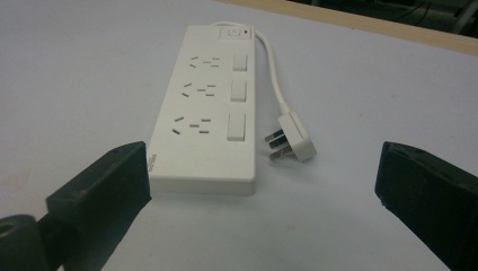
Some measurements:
- The power strip — how wide is it in reality? Use cm.
= 8.4
- Report the depth value at the plug. Use cm.
= 19.3
